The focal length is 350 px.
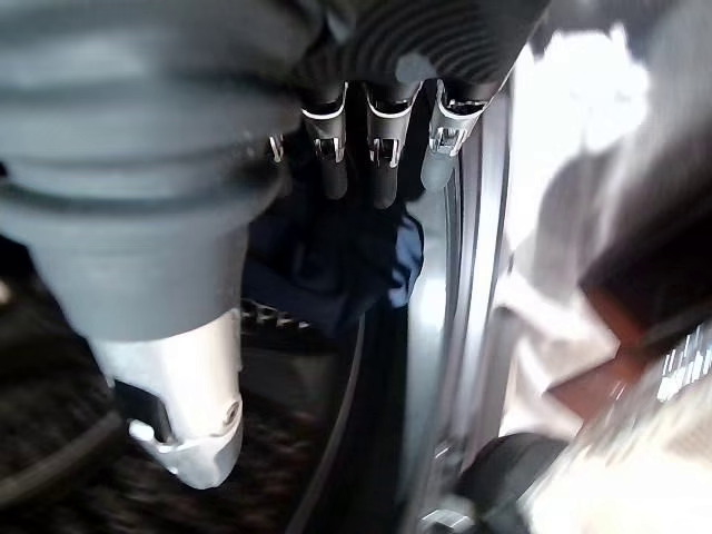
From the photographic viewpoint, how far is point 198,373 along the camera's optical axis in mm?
73

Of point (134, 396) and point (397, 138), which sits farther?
point (397, 138)

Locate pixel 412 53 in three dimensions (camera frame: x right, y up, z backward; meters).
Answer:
(0.014, 0.043, -0.066)

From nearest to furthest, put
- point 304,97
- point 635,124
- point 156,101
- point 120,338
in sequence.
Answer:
point 156,101 → point 120,338 → point 304,97 → point 635,124

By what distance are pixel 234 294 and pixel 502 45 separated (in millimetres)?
72

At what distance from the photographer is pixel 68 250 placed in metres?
0.05

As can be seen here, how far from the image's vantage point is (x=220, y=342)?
0.243 feet

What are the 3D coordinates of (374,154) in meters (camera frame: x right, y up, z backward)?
(0.015, 0.054, -0.146)

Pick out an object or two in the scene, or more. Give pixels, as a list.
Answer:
- dark blue garment (335, 250)

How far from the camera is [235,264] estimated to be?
0.07 m

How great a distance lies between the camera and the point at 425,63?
0.07 m

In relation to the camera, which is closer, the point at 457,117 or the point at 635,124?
the point at 457,117

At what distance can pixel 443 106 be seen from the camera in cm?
11.2

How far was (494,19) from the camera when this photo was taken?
0.06 metres

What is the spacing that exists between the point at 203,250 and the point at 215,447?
52 millimetres

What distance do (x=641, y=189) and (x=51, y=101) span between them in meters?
0.57

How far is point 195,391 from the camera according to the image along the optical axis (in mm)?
75
